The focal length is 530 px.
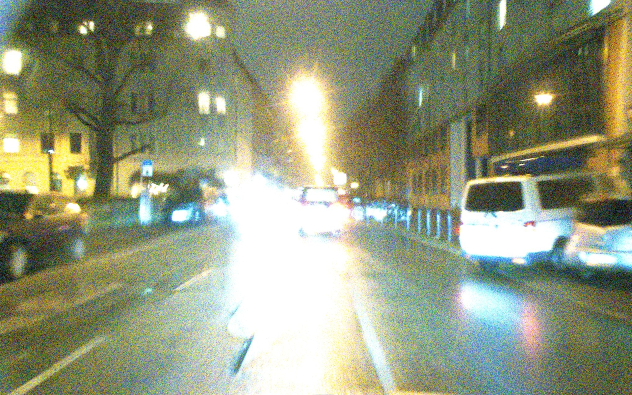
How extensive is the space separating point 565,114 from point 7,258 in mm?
20337

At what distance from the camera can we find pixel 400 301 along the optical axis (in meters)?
7.92

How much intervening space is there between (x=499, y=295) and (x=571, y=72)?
14.0m

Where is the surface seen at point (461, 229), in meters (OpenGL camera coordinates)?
(2.98, -0.72, -11.25)

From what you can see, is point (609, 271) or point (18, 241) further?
point (18, 241)

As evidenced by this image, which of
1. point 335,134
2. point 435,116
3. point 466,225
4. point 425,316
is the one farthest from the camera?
point 435,116

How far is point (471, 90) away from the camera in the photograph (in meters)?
37.9

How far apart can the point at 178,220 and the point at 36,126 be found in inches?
1371

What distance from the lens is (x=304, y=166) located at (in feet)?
119

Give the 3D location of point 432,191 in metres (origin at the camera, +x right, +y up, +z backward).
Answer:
(10.70, 0.25, -51.32)

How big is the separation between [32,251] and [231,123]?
4228 cm

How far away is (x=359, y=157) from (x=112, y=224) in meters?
17.6

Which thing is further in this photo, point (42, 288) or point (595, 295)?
point (42, 288)

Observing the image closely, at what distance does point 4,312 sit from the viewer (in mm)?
7049

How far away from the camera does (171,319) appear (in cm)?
661

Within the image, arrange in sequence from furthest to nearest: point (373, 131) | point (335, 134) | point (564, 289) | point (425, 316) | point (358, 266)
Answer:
point (373, 131)
point (335, 134)
point (358, 266)
point (564, 289)
point (425, 316)

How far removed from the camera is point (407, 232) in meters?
23.3

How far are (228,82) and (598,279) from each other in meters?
45.9

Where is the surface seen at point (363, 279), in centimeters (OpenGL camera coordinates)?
(79, -153, -994)

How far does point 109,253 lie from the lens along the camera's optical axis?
545 inches

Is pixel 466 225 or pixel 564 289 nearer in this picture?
pixel 564 289

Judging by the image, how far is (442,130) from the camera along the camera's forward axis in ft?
154

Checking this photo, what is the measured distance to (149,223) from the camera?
2701cm
